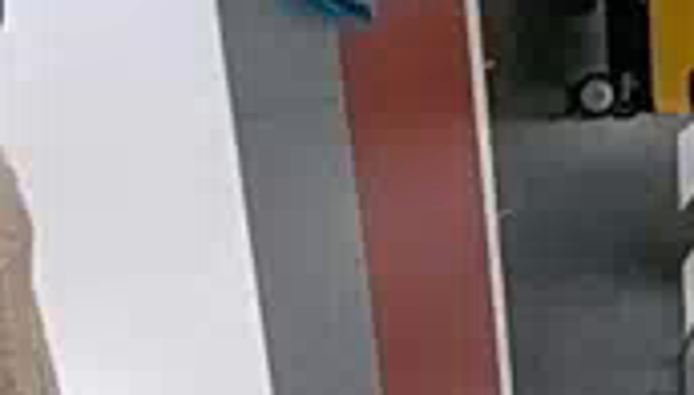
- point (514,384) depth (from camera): 318 centimetres.
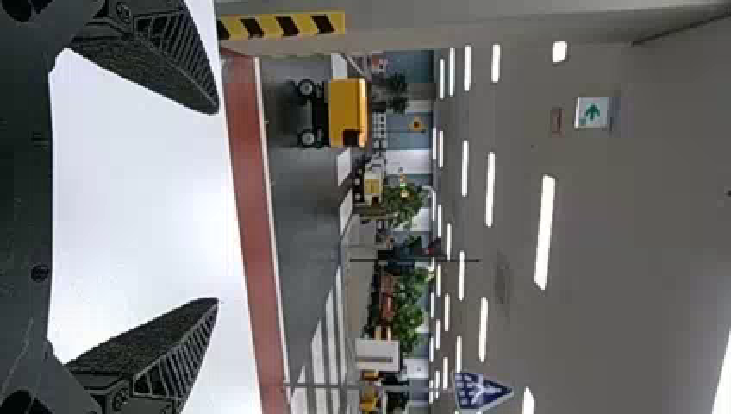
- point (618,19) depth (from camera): 194 centimetres.
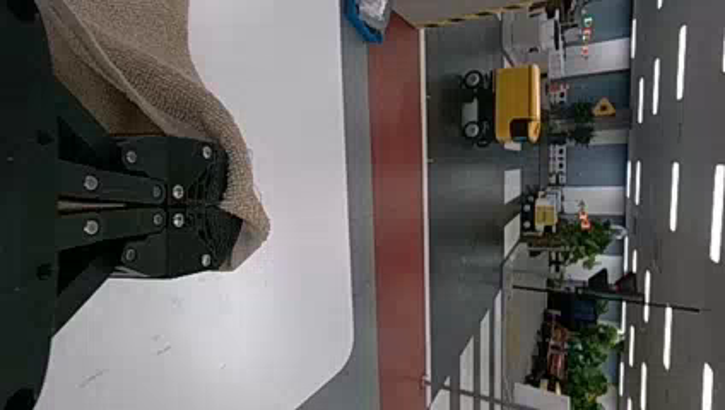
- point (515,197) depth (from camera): 735 centimetres.
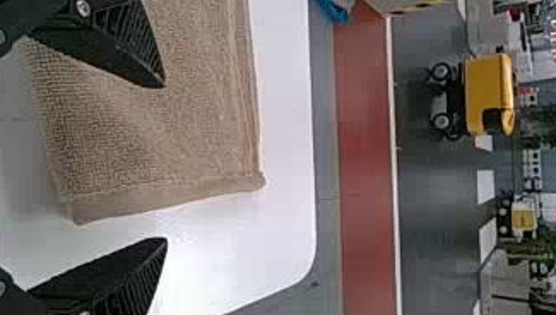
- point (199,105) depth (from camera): 28 centimetres.
